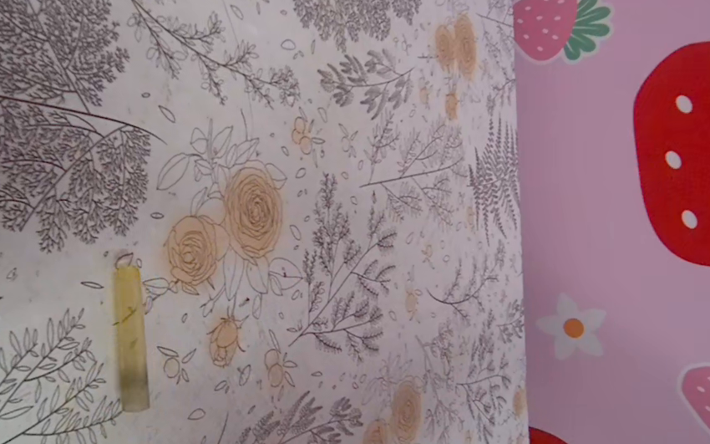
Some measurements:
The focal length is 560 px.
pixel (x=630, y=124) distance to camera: 56 cm
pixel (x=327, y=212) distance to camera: 29 cm
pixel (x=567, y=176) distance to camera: 58 cm
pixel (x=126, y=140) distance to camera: 19 cm
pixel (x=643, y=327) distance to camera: 56 cm
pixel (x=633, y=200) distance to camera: 56 cm
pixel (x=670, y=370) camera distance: 55 cm
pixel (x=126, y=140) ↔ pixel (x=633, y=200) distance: 49 cm
